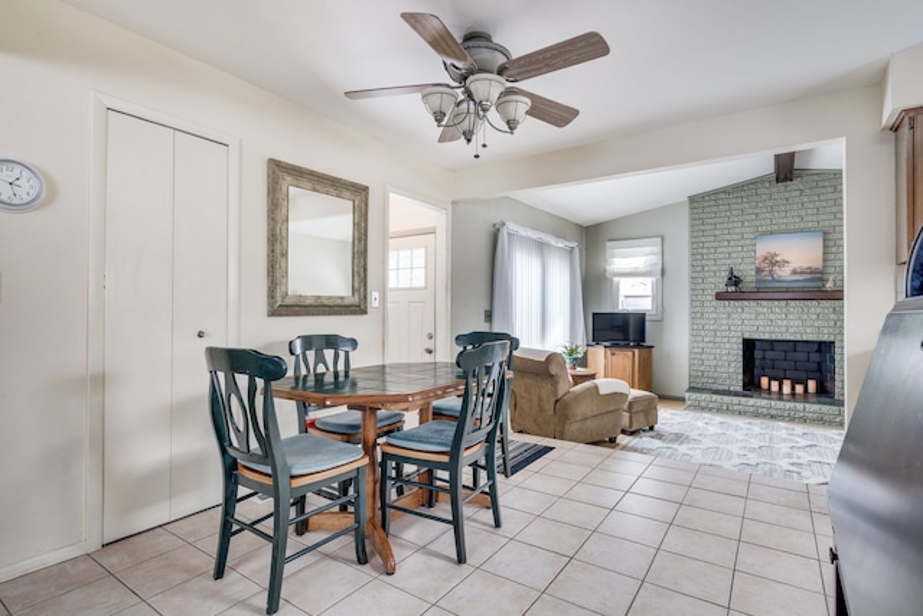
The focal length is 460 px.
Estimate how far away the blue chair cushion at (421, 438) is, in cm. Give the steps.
Edges: (386, 437), (453, 437)
Real size ≈ 31.4 cm
Apparent size = 453 - 386 = 67 px
Depth = focal length · real size / apparent size = 460 · 31.4 / 67 = 215.6 cm
